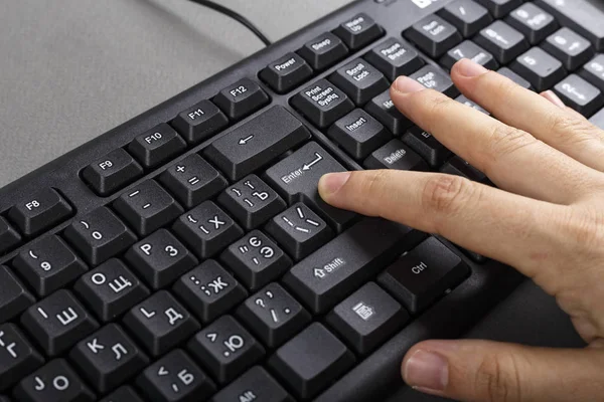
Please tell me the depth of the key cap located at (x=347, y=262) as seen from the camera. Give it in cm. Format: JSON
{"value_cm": 39.0}
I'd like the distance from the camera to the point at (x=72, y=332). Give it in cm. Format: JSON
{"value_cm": 36.7}
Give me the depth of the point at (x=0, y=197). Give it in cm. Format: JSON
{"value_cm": 39.6}
